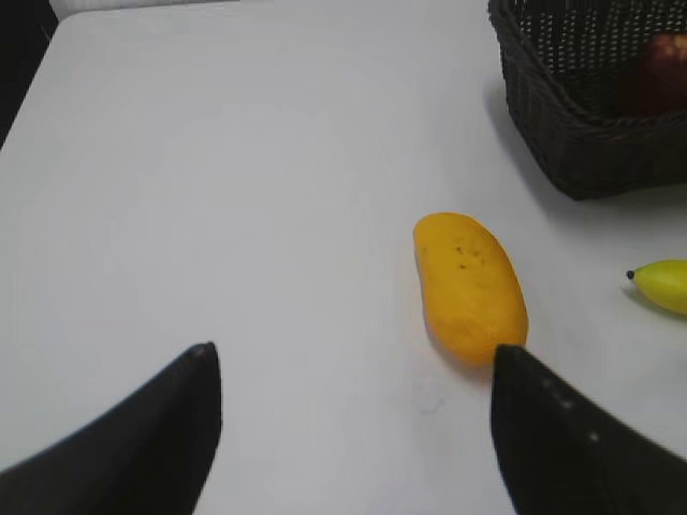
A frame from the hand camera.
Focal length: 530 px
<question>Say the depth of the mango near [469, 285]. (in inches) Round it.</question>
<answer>13 inches.</answer>
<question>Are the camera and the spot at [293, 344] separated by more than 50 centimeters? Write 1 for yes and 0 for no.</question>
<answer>0</answer>
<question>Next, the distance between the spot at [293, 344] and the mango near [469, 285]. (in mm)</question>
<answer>121 millimeters.</answer>
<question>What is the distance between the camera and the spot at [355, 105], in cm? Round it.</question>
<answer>51 centimeters.</answer>
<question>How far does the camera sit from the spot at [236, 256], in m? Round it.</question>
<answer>0.39 meters.</answer>
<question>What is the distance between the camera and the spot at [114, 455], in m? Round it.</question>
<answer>0.08 meters.</answer>
